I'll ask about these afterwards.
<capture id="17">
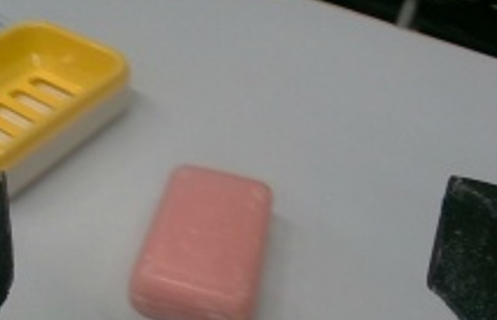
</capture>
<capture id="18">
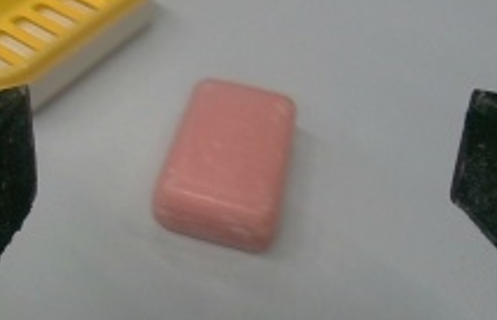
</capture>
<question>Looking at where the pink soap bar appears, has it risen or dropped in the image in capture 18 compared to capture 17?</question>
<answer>Risen</answer>
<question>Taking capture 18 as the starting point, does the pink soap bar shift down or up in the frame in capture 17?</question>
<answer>Down</answer>
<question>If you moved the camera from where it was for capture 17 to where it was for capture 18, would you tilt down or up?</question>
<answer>Down</answer>
